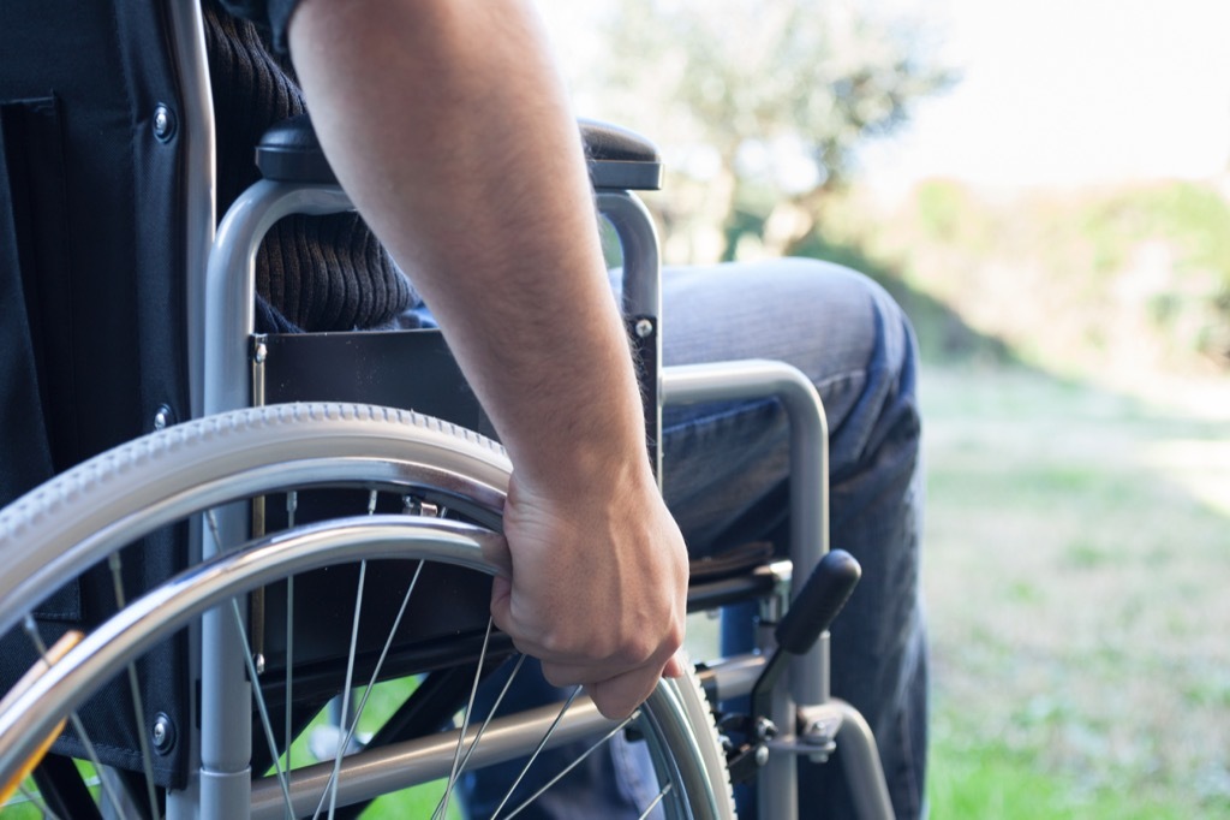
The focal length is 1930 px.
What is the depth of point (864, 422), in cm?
154.2
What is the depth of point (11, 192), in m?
1.113
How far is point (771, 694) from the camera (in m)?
1.448
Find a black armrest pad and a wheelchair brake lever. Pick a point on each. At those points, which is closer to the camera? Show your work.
Black armrest pad: at (599, 141), depth ≈ 118.5 cm
Wheelchair brake lever: at (808, 618), depth ≈ 136.9 cm
Compare the depths: 118.5 < 136.9
Answer: black armrest pad
